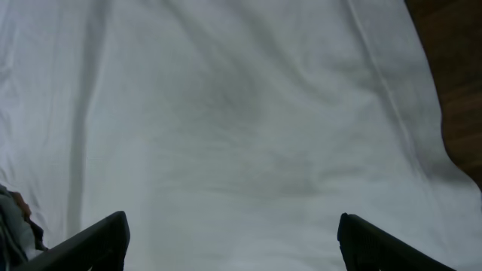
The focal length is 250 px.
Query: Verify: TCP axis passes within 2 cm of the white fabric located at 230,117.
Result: yes
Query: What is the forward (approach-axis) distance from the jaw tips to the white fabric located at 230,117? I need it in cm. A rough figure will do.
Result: 12 cm
